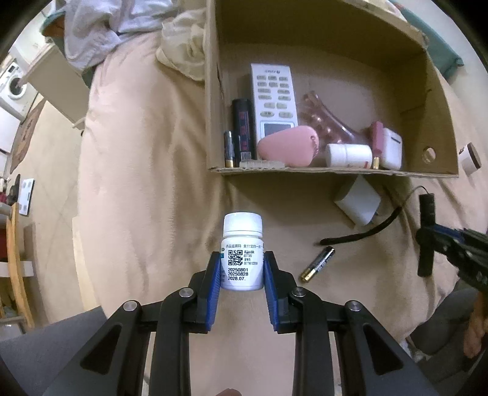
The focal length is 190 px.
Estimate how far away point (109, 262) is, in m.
0.161
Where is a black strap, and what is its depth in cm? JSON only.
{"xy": [360, 234], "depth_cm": 17.7}
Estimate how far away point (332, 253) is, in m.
0.168
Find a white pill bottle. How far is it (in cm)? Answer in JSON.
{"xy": [242, 252], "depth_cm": 10.5}
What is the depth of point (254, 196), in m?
0.180
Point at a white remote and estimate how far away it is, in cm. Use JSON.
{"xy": [272, 97], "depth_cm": 16.5}
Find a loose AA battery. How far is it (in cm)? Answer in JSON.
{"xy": [317, 264], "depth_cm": 16.5}
